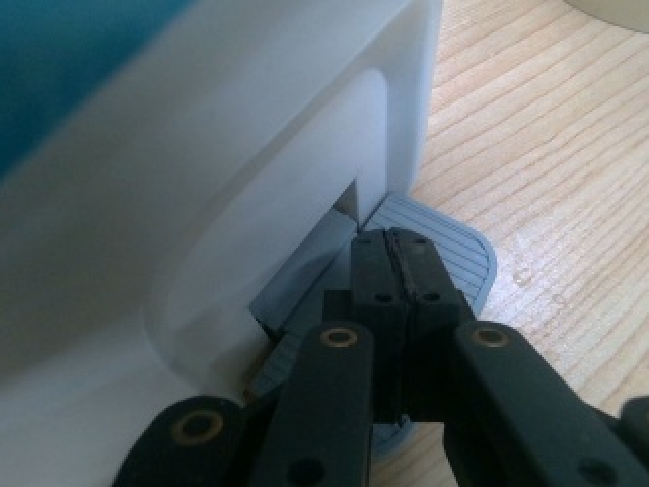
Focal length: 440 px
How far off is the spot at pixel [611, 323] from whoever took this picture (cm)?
11 centimetres

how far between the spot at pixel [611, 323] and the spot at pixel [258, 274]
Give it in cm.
9 centimetres

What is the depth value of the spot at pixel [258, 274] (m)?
0.09 metres

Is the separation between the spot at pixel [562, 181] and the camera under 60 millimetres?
No

